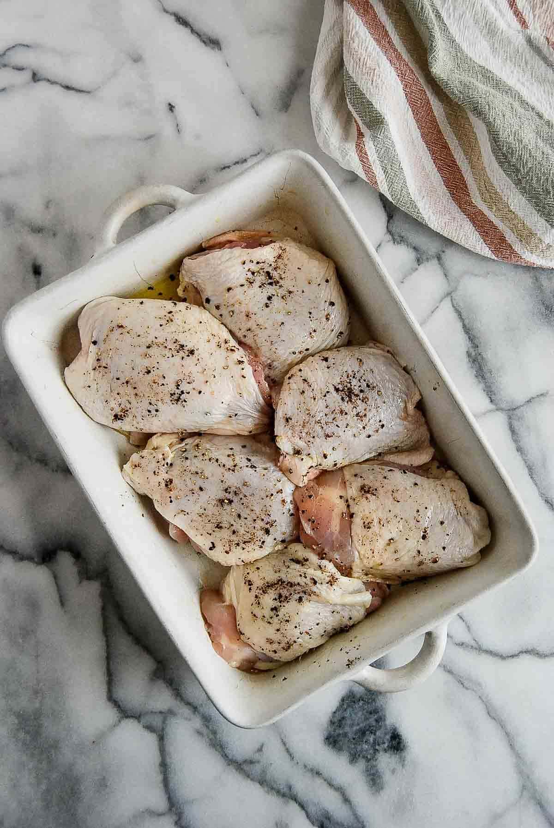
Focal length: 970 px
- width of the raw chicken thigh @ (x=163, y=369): 8.7 cm
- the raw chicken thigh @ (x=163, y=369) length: 12.9 cm
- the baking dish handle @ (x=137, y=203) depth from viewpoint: 62.9 cm
